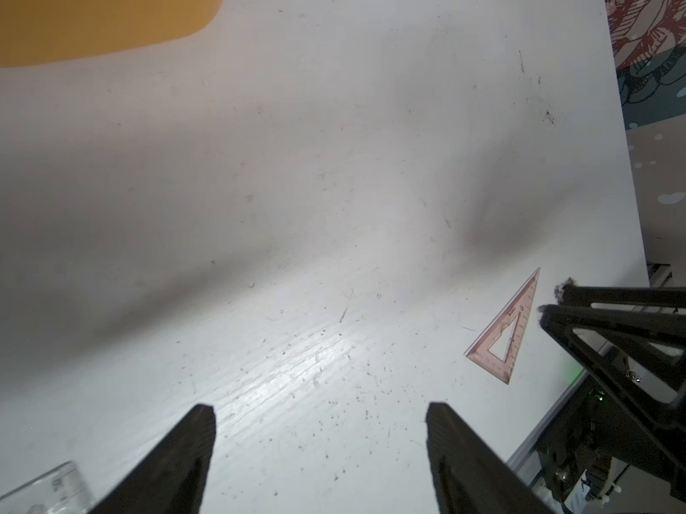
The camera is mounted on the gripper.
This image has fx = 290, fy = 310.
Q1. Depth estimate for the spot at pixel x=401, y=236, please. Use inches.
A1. 8.9

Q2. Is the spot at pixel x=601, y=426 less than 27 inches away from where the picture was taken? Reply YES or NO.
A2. YES

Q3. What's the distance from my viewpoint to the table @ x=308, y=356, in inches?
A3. 7.3

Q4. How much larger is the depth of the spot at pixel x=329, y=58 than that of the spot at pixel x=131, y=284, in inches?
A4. 2.2

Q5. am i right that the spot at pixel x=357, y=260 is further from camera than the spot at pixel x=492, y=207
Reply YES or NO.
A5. NO

